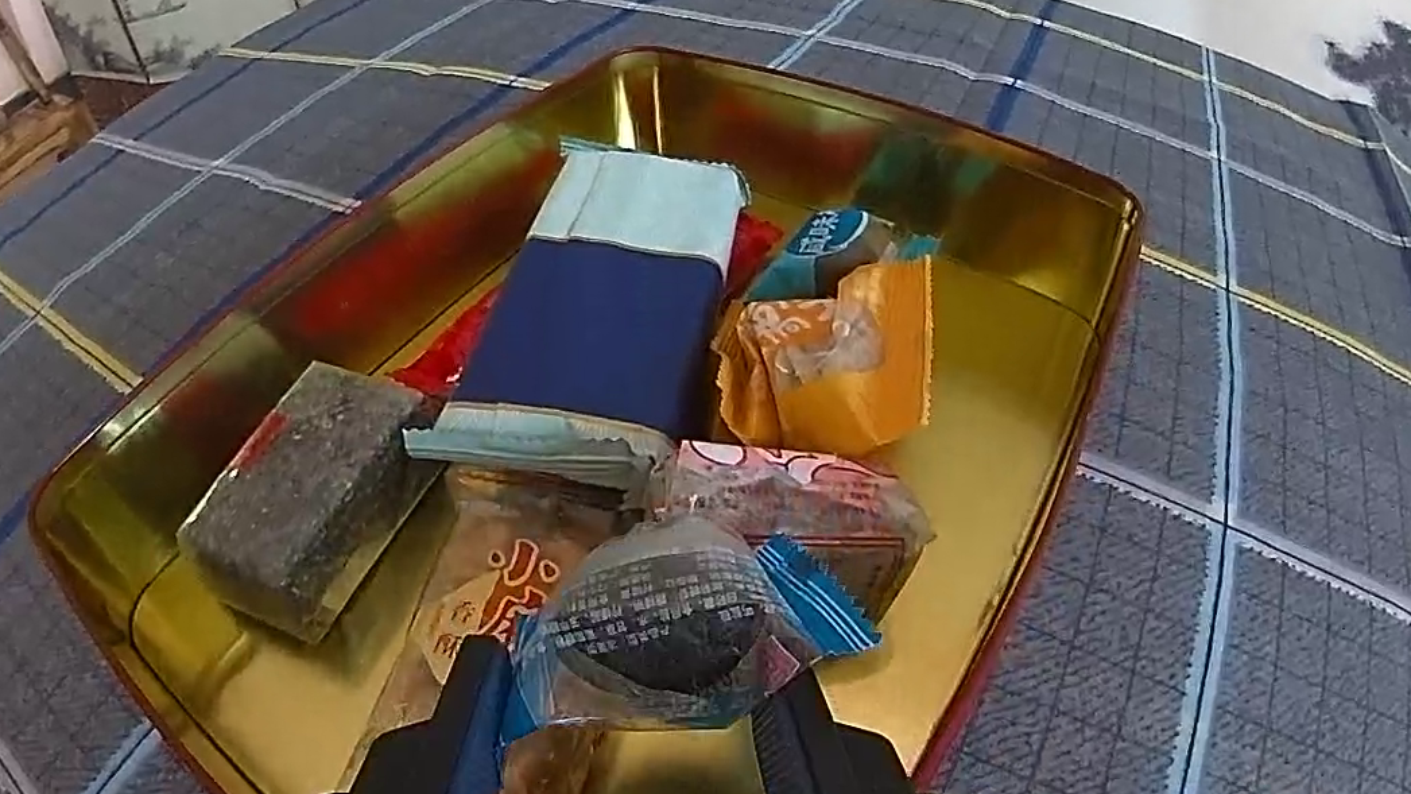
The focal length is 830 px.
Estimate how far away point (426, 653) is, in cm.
15.0
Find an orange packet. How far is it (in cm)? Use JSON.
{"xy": [814, 374], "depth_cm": 17.0}
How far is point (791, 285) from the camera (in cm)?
22.0
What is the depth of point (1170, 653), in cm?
15.7
